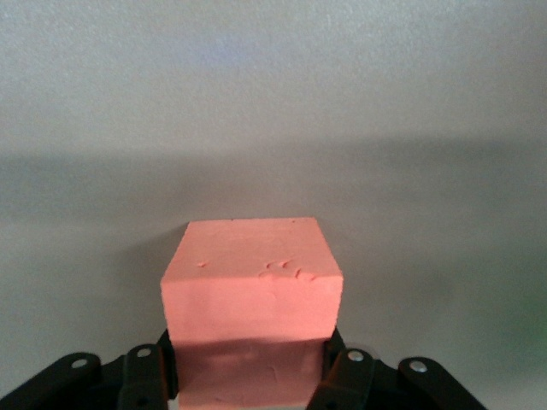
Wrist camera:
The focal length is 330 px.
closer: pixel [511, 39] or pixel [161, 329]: pixel [511, 39]
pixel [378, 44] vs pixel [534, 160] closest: pixel [378, 44]
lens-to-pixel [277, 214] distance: 16.4 cm
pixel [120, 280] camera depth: 16.8 cm
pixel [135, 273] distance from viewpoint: 16.8 cm
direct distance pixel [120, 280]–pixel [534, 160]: 21.9 cm
